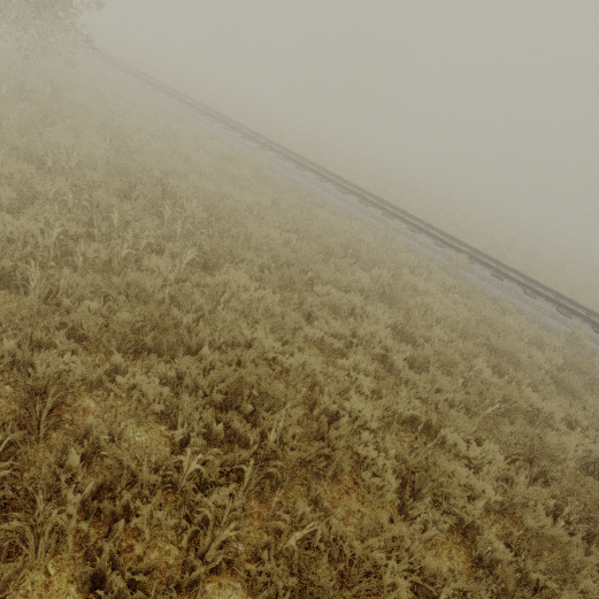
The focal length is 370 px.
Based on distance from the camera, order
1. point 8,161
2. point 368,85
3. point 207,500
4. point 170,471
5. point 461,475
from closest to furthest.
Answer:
point 207,500
point 170,471
point 461,475
point 8,161
point 368,85

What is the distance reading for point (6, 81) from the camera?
1004cm

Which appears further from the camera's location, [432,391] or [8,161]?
[8,161]

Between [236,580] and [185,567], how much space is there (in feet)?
1.34

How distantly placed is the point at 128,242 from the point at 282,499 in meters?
4.34

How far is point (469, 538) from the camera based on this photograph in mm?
4207

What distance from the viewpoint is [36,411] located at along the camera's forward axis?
2.94 meters

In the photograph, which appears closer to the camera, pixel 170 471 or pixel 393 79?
pixel 170 471

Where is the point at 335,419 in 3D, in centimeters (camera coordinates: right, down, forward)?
(46, 159, 493)

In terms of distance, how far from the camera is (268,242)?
8.44 metres

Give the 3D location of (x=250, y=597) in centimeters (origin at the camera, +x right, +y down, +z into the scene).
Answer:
(-40, 235, 288)

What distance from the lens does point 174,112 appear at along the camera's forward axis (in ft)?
54.1

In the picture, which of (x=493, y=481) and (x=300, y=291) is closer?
(x=493, y=481)

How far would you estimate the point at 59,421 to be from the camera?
3.10 metres

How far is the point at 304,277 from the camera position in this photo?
7264mm

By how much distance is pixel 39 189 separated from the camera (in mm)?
6034

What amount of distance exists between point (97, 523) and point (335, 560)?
2.11m

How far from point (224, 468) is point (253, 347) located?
1.68m

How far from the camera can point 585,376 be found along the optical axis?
8.86 meters

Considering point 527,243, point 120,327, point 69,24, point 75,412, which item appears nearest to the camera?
point 75,412

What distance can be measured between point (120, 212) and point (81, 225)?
26.6 inches

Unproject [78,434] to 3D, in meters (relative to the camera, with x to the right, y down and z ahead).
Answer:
(-1.99, 1.21, 3.20)
